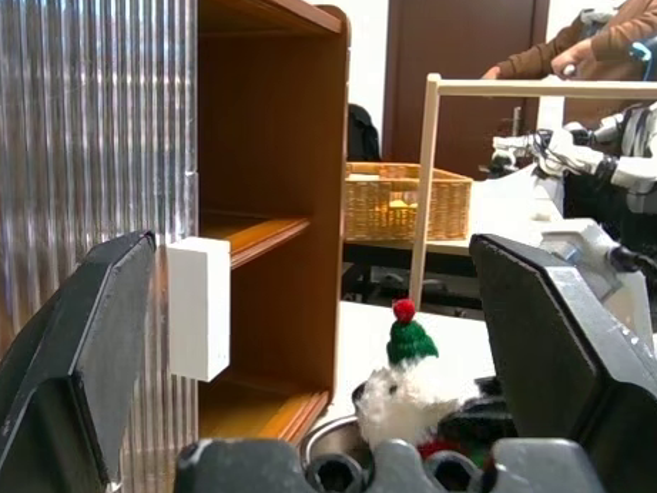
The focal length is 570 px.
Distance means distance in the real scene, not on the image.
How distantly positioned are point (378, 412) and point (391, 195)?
78.2cm

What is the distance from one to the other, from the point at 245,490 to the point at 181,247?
23.2 centimetres

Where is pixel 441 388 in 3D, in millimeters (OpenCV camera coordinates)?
(72, 91, 369)

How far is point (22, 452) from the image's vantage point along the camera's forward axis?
6.2 centimetres

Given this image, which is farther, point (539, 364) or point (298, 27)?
point (298, 27)

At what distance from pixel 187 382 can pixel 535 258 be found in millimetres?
255

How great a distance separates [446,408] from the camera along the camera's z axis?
36.5 cm

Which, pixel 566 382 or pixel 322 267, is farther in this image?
pixel 322 267

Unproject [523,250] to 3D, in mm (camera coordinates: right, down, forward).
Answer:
(34, 0, 101)

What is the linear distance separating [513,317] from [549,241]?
0.298 meters

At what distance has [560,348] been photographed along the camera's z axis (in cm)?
8.2

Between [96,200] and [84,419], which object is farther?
[96,200]

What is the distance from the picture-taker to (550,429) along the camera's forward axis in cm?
8.4

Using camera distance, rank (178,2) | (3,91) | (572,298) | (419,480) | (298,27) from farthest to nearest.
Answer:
(298,27), (178,2), (3,91), (572,298), (419,480)

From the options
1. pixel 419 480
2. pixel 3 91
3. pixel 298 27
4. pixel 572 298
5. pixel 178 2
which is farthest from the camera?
pixel 298 27

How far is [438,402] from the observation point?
0.364 metres

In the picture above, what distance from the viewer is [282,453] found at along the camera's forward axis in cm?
6.4

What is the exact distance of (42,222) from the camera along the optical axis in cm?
19.7

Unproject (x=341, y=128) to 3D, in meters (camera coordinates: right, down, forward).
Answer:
(0.010, -0.099, 0.465)

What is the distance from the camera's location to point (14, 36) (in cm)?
18.0

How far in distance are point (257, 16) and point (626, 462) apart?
396 mm

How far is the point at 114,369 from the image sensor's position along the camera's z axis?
82mm

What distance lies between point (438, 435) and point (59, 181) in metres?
0.280
